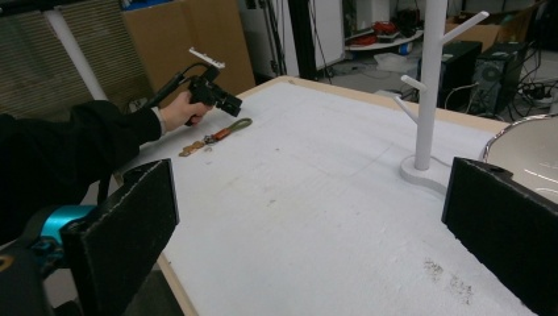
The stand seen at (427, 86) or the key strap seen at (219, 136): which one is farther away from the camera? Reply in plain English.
It's the key strap.
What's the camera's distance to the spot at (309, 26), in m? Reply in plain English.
Roughly 1.499 metres.
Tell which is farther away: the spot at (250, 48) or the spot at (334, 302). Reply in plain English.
The spot at (250, 48) is further away.
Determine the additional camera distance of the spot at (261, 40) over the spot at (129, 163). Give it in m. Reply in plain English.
Around 1.681 metres deeper.
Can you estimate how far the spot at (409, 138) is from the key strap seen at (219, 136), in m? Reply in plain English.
About 0.385 metres apart.
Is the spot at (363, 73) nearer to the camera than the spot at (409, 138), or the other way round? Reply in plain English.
Pretty sure it's the spot at (409, 138).
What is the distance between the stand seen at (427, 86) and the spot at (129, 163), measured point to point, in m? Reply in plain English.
Somewhere around 0.591 metres.
